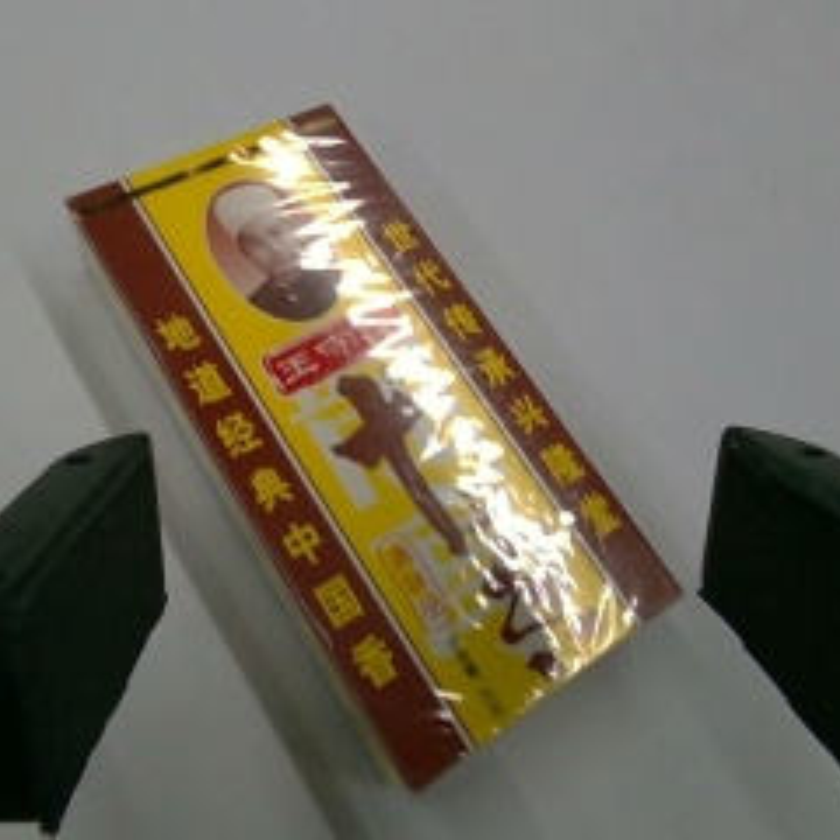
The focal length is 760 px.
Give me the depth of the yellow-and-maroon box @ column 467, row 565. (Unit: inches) Approximately 5.0 inches.
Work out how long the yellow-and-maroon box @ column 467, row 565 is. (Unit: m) Approximately 0.117 meters.
